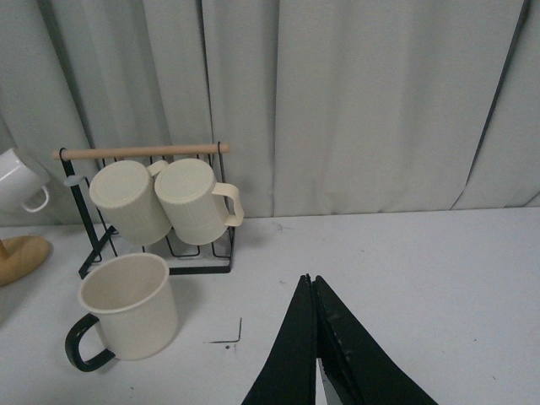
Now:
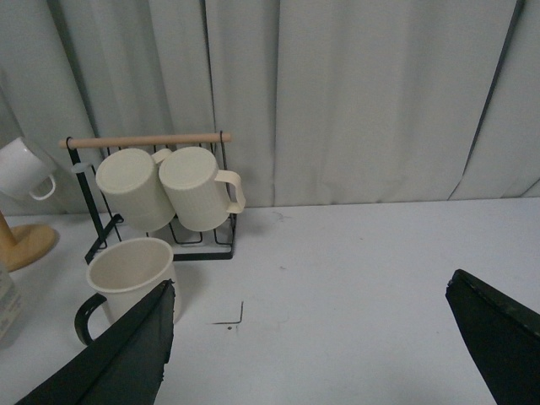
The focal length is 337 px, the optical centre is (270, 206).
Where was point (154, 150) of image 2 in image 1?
[151, 162]
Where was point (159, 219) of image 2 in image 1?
[155, 233]
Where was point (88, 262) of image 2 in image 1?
[81, 277]
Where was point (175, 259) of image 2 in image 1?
[172, 273]
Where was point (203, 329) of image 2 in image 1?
[200, 348]
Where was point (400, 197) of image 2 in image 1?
[402, 207]
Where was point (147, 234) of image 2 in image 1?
[143, 248]
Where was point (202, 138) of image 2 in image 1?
[200, 149]
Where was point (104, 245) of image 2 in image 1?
[98, 258]
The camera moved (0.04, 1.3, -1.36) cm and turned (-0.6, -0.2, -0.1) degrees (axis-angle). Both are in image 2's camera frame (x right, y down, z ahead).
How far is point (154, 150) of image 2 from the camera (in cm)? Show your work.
Same point in image 1: (151, 162)
Lens distortion: small
With the camera's turn undone = (151, 162) rotated by (0.6, 0.2, 0.1) degrees = (152, 158)
Disparity in y = 158 - 150 = 8 px, too small to triangulate
Depth by eye ~ 52.3 cm
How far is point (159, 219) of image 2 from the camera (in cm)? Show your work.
Same point in image 1: (155, 233)
Lens distortion: small
With the camera's turn undone = (155, 233) rotated by (0.6, 0.2, 0.1) degrees = (156, 229)
Disparity in y = 229 - 219 = 10 px
Pixels from centre = 229 - 206 = 23 px
Depth = (focal length * move down - pixels from centre * move ahead) / disparity = (337 * 1.3 - 23 * (-1.36)) / 10 = (438.1 - (-31.28)) / 10 = 469.38 / 10 = 46.9 cm
